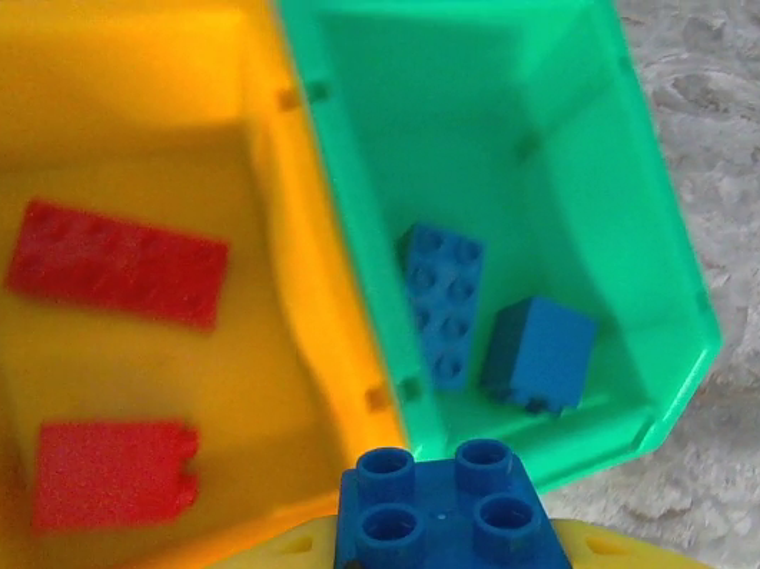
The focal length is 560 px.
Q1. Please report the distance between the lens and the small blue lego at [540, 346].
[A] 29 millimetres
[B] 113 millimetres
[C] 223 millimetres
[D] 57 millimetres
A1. C

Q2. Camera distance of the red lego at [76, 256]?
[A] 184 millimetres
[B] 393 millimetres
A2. A

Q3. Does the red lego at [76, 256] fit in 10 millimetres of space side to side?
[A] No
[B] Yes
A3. A

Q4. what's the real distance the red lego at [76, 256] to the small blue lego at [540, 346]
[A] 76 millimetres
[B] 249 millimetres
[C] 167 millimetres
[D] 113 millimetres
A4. C

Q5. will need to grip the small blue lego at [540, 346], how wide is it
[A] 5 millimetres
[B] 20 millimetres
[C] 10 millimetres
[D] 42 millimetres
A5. D

